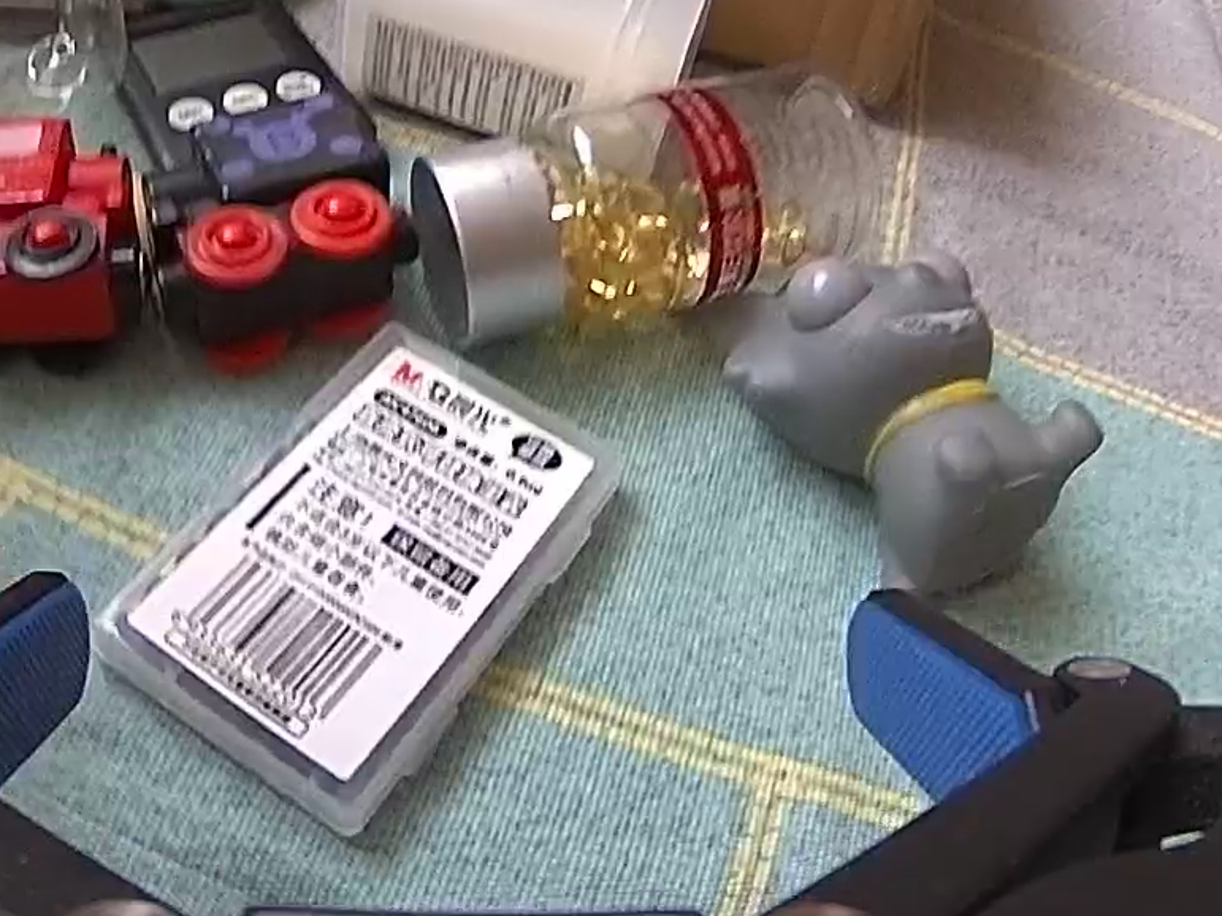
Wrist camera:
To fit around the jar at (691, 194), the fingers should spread 43 millimeters.
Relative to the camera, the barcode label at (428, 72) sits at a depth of 279 millimeters.
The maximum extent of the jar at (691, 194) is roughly 97 millimeters.
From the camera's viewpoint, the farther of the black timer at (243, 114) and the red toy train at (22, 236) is the black timer.
